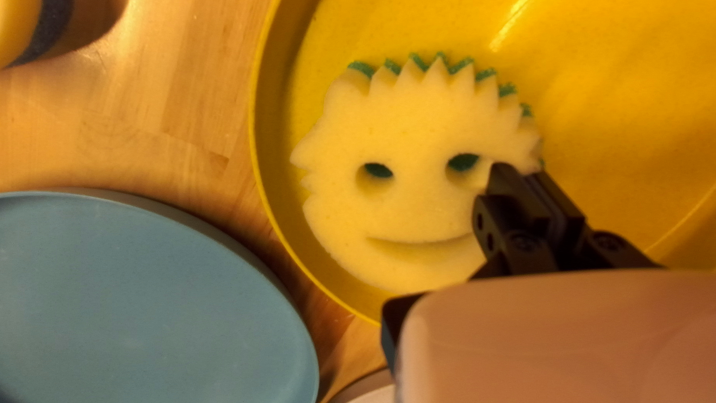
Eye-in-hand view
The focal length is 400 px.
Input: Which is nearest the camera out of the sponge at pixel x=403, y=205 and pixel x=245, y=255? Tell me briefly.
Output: Looks like the sponge at pixel x=403, y=205.
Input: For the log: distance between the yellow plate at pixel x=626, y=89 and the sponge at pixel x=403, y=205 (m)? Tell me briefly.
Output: I get 0.119 meters.
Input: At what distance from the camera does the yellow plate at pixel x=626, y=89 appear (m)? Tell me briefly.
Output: 0.181 meters.
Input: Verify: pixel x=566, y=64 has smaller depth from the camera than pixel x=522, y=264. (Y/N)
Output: N.
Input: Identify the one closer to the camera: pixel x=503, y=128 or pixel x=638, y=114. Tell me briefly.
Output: Pixel x=503, y=128, I think.
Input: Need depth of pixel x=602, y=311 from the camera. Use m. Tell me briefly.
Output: Depth: 0.071 meters.
